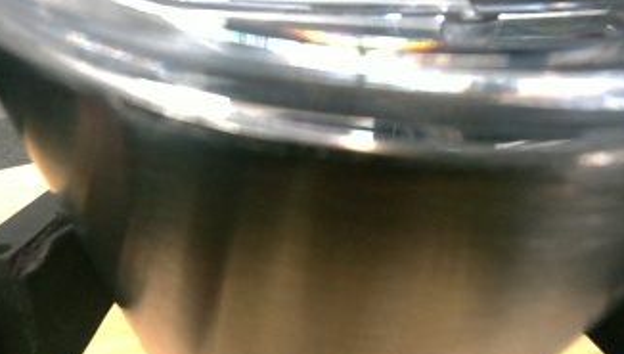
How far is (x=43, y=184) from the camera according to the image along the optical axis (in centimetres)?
38.3

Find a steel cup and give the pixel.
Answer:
[356,242]

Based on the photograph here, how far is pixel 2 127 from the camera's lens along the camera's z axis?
140.9 centimetres

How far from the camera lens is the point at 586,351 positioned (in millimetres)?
306

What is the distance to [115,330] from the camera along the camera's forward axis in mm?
288
